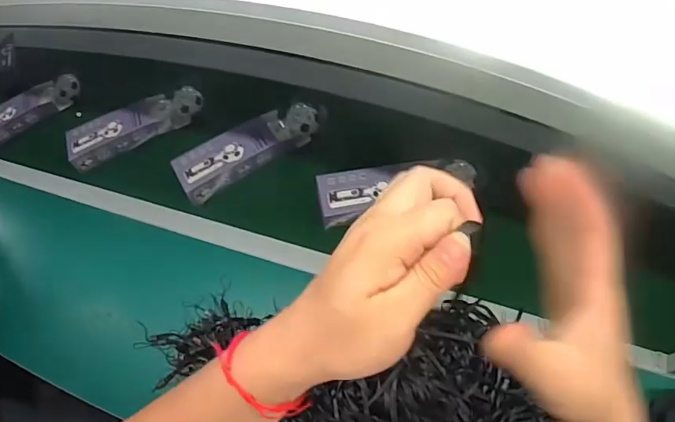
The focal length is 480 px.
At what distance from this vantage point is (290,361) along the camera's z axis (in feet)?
0.82

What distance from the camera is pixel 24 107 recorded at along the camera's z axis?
984 mm

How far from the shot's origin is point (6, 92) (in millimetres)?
1024

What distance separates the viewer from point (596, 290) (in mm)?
247

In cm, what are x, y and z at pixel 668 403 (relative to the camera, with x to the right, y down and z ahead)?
(58.9, 32.7, 65.1)

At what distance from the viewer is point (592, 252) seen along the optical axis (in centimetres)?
24.9

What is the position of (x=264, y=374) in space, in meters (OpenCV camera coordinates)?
(-0.043, 0.090, 0.256)

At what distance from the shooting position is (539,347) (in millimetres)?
234

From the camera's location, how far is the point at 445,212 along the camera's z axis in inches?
9.87

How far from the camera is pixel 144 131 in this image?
3.099ft

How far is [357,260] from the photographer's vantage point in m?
0.24
